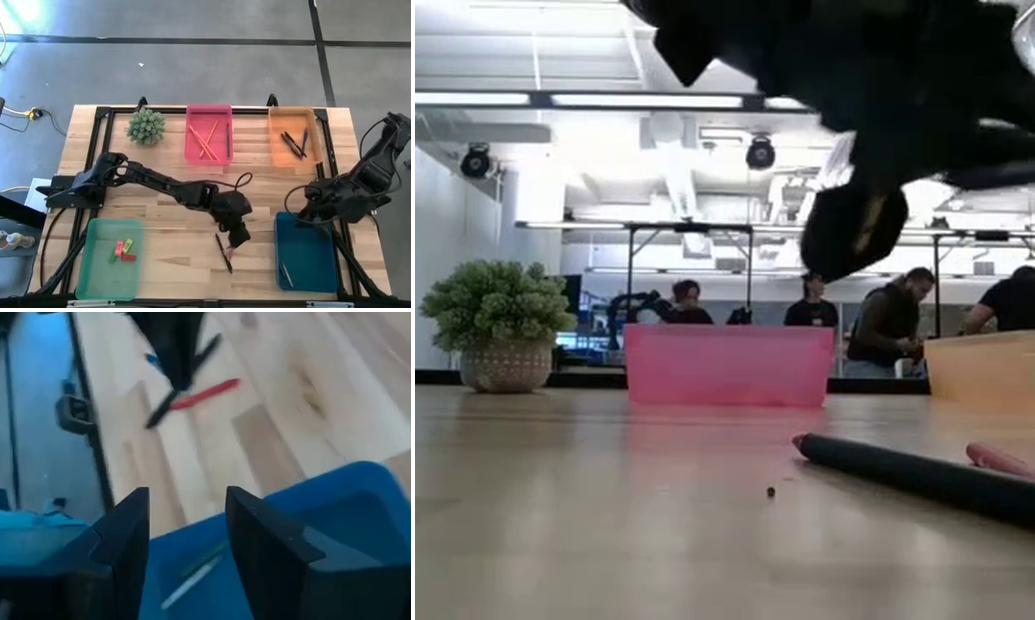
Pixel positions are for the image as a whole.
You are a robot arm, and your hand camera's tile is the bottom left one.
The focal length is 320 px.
The small red stick at (x=203, y=393) on the left side of the tool?
Options: No | Yes
No
Given the gripper's current pointing direction, how far ahead of the fingertips is the small red stick at (x=203, y=393)?
Options: 268 mm | 399 mm
268 mm
